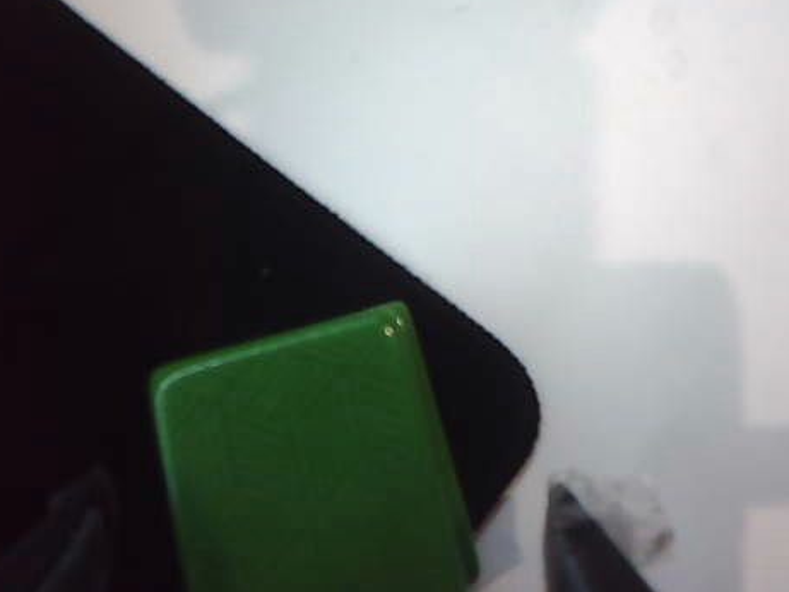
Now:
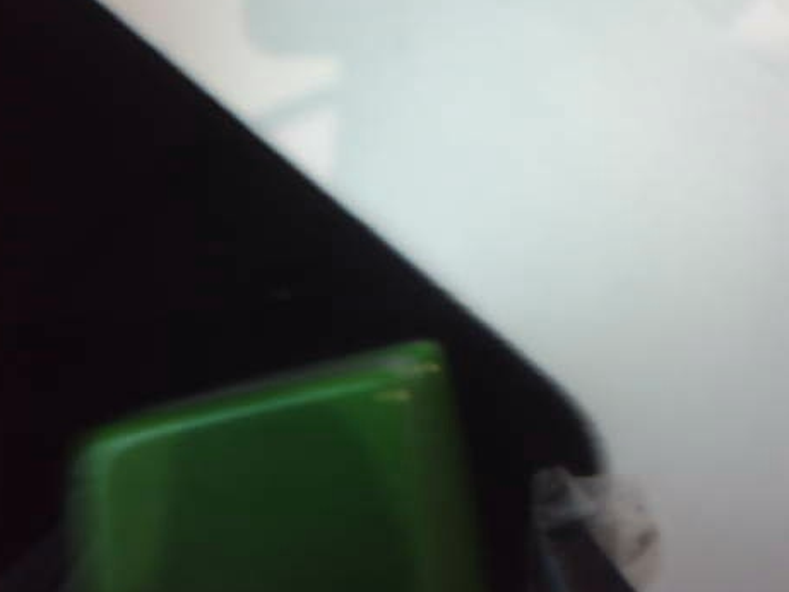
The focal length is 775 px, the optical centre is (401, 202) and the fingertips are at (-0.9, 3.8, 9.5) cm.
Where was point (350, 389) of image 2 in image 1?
[354, 325]
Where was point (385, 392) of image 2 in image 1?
[383, 328]
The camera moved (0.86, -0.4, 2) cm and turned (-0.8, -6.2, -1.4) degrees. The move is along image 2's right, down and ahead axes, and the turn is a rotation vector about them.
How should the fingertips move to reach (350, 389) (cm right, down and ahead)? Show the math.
Match in image 1: (354, 325)
Lens distortion: small
Corrected for the turn = (354, 325) rotated by (0.8, 6.2, 1.4) degrees = (435, 314)
Disparity in x = 435 − 350 = 85 px
Pixels from centre = 435 − 401 = 34 px
Depth = (focal length × move right − pixels from centre × move ahead) ÷ disparity = (775 × 0.86 − 34 × 2) ÷ 85 = (666.5 − 68) ÷ 85 = 598.5 ÷ 85 = 7.0 cm
Right of the camera = (x − centre x) × depth ÷ focal length = (350 − 401) × 7.0 ÷ 775 = -0.5 cm
Down from the camera = (y − centre y) × depth ÷ focal length = (389 − 202) × 7.0 ÷ 775 = 1.7 cm
From the fingertips = (right, down, depth) − fingertips = (-0.5, 1.7, 7.0) − (-0.9, 3.8, 9.5) = (0.4, -2.1, -2.5) cm
Between the fingers? no
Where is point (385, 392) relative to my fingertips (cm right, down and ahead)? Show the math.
Match in image 1: (383, 328)
Lens distortion: small
Corrected for the turn = (383, 328) rotated by (0.8, 6.2, 1.4) degrees = (464, 318)
Disparity in x = 464 − 385 = 79 px
Pixels from centre = 464 − 401 = 63 px
Depth = (focal length × move right − pixels from centre × move ahead) ÷ disparity = (775 × 0.86 − 63 × 2) ÷ 79 = (666.5 − 126) ÷ 79 = 540.5 ÷ 79 = 6.8 cm
Right of the camera = (x − centre x) × depth ÷ focal length = (385 − 401) × 6.8 ÷ 775 = -0.1 cm
Down from the camera = (y − centre y) × depth ÷ focal length = (392 − 202) × 6.8 ÷ 775 = 1.7 cm
From the fingertips = (right, down, depth) − fingertips = (-0.1, 1.7, 6.8) − (-0.9, 3.8, 9.5) = (0.8, -2.1, -2.7) cm
Between the fingers? no
